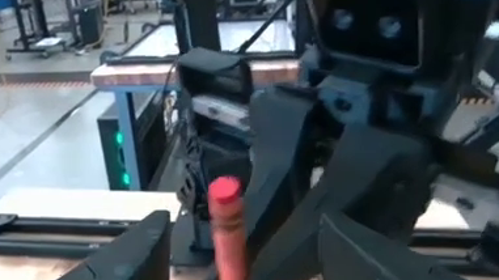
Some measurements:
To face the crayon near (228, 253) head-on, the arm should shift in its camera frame down.
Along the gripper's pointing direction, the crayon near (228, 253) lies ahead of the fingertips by 1.4cm.
